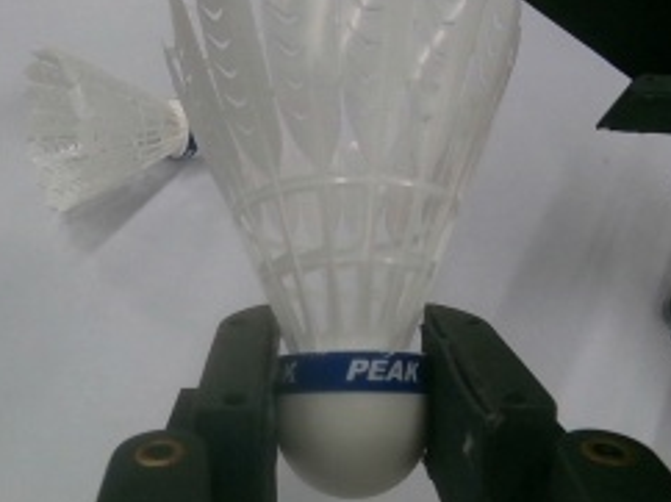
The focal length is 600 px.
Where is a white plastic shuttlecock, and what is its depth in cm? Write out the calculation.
Position in the image: (106, 128)
Endpoints: (71, 55), (127, 182)
Span in the image = sqrt((127 - 71)^2 + (182 - 55)^2) = 139 px
Real span ≈ 5.2 cm
Distance = focal length * real span / span in the image = 600 * 5.2 / 139 = 22.4 cm
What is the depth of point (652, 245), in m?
0.348
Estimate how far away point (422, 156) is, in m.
0.083
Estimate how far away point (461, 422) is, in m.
0.079
